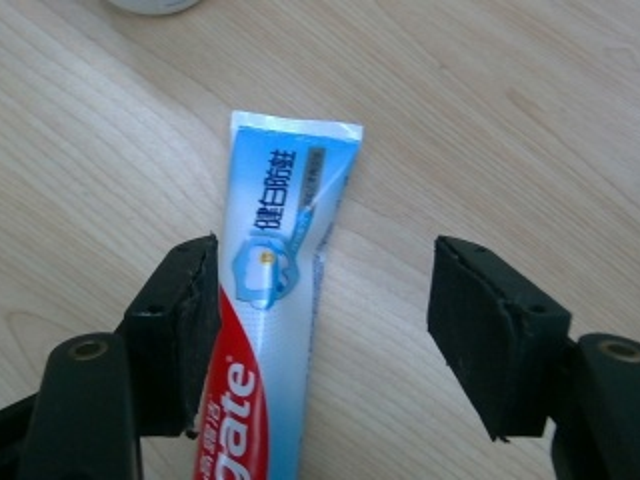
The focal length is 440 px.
Prompt: I want to know how far the spot at pixel (213, 461) is from the camera.
A) 14 cm
B) 21 cm
Response: A

Prompt: How far is the spot at pixel (91, 311) from the spot at pixel (629, 167)?
A) 15 cm
B) 46 cm
C) 26 cm
Response: C

Prompt: How far does the spot at pixel (629, 167) lie from the point of view of this shot?
A) 42 cm
B) 23 cm
Response: B

Prompt: Is the spot at pixel (227, 405) in front of the spot at pixel (17, 177), as seen from the camera?
A) Yes
B) No
Response: A

Prompt: What is the distance between the camera and the spot at pixel (91, 311)?
A) 8 cm
B) 18 cm
C) 37 cm
Response: B

Prompt: Determine whether the spot at pixel (439, 385) is positioned at a distance of less than 10 cm from the camera.
A) Yes
B) No
Response: B

